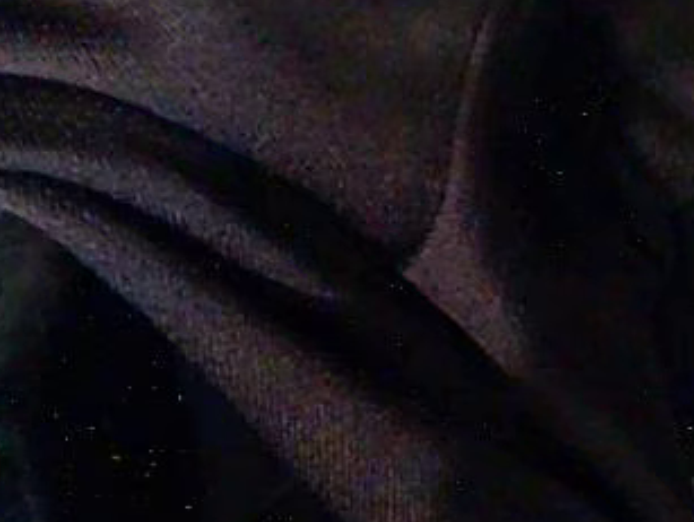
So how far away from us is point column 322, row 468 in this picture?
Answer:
74mm.
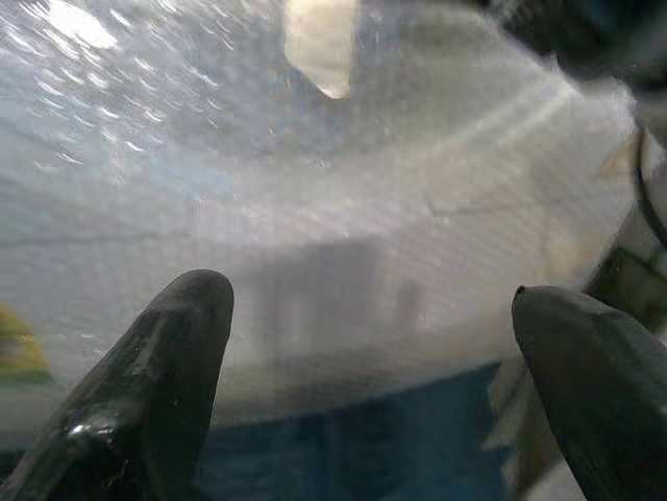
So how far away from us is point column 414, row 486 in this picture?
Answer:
429mm.
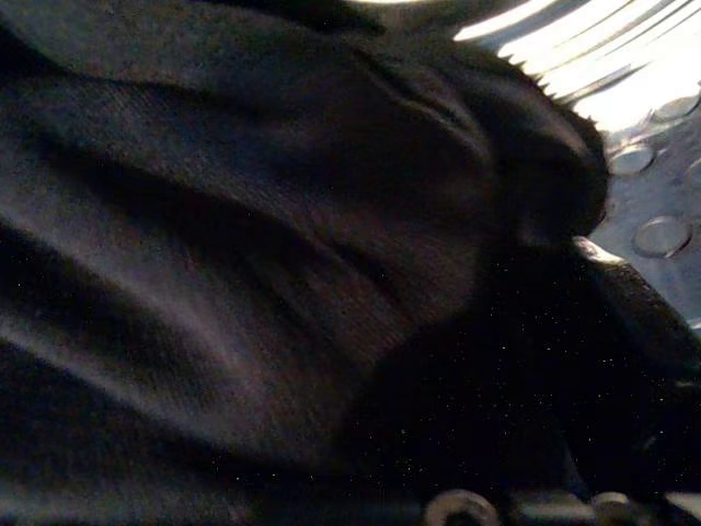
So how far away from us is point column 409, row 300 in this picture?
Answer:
64mm.
